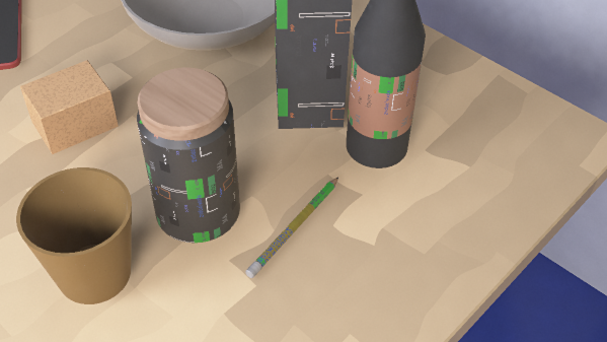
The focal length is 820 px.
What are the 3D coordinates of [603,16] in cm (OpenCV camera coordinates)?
(42.0, -21.6, 116.4)

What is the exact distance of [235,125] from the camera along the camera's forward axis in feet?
2.68

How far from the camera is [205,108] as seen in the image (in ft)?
2.05

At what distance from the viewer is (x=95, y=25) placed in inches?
36.09

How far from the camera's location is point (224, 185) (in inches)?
26.60

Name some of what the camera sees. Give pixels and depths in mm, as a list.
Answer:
- box (311, 25): 718 mm
- pencil (290, 229): 720 mm

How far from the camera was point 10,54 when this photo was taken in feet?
2.86

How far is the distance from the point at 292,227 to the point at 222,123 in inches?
5.22

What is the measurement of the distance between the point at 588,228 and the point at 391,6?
2.951ft

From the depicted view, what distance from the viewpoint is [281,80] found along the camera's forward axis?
30.10 inches

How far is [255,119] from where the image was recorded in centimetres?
82.2

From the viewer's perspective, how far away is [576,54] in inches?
48.53

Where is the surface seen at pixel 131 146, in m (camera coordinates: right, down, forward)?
(-0.167, -0.024, 0.795)
